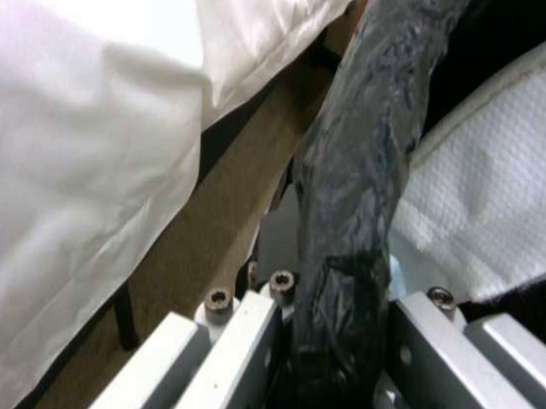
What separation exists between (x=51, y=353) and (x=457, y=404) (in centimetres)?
23.0

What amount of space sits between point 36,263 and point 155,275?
1.594 ft

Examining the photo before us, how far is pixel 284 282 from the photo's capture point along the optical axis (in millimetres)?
97

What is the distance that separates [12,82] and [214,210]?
2.051 feet

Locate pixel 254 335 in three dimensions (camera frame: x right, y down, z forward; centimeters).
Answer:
(-0.4, 2.3, 7.6)

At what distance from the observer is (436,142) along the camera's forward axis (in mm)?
181

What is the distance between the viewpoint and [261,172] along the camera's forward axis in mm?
840

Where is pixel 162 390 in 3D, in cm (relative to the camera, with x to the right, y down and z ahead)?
(-2.4, 3.0, 6.8)

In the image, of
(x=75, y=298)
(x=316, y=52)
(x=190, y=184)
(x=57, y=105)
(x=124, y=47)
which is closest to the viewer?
(x=57, y=105)

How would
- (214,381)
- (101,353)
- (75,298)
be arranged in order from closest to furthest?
1. (214,381)
2. (75,298)
3. (101,353)

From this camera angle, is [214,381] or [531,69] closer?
[214,381]

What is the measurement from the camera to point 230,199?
30.20 inches

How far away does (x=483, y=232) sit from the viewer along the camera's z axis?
0.564 ft

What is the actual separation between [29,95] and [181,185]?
142 millimetres

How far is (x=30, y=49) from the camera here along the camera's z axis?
11.8cm

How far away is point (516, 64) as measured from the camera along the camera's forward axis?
0.156 m

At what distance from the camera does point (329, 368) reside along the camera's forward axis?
72mm

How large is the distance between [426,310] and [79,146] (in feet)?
0.499

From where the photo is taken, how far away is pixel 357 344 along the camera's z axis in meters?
0.073

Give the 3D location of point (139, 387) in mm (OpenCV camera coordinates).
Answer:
(-28, 28, 66)

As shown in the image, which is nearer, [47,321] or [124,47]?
[124,47]

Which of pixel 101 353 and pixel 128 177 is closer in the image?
pixel 128 177

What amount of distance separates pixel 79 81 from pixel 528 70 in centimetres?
20.8
